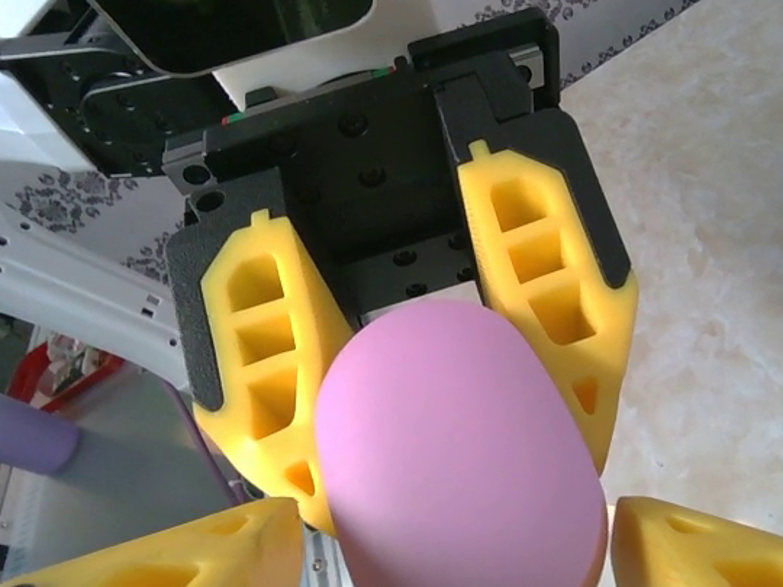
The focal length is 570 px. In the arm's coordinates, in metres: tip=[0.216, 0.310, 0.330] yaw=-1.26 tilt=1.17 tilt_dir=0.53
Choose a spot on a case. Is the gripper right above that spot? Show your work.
Case: at (454, 451)
Spot straight below the gripper: (458, 525)
Error right in the picture: about 0.008 m
Error up in the picture: about 0.004 m
Picture right, in the arm's axes = (cos(yaw), sin(yaw)) = (cos(-1.26), sin(-1.26)) = (0.306, -0.952)
Picture up, in the arm's axes = (-sin(yaw), cos(yaw)) = (0.952, 0.306)
Move = error right * picture right + error up * picture up = 0.008 * (0.306, -0.952) + 0.004 * (0.952, 0.306) = (0.006, -0.006) m
Goal = tip + move = (0.216, 0.310) + (0.006, -0.006) = (0.222, 0.304) m
Length of the move = sqrt(0.006^2 + (-0.006)^2) = 0.008 m
Lined up (within 0.02 m)? 0.008 < 0.02, so yes
